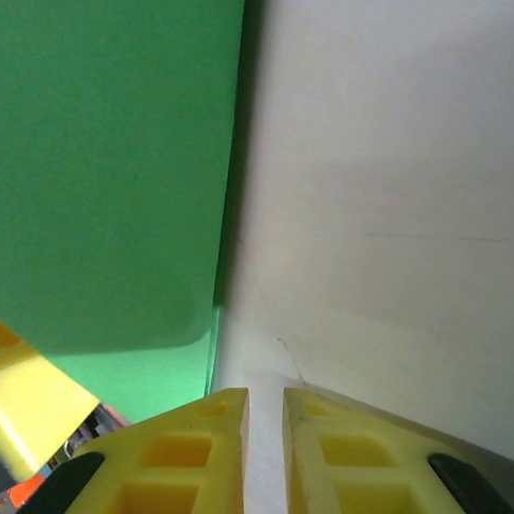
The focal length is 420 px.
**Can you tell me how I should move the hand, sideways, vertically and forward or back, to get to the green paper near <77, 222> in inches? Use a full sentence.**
Your fingertips get to the green paper near <77, 222> if you move the hand 1.3 inches to the left, 1.8 inches up and 0.0 inches back.

